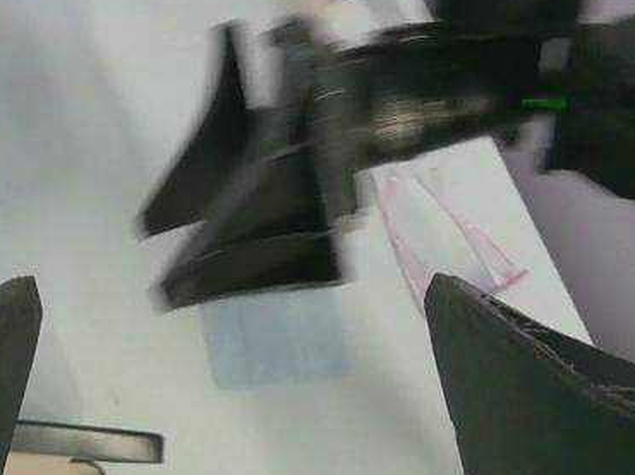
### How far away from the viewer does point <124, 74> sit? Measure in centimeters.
roughly 50 cm

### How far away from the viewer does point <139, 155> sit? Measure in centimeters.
roughly 48 cm

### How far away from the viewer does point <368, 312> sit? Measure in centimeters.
roughly 60 cm

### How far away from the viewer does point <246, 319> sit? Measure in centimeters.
roughly 50 cm

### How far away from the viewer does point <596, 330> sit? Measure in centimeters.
roughly 90 cm

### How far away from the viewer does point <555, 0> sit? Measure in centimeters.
roughly 29 cm

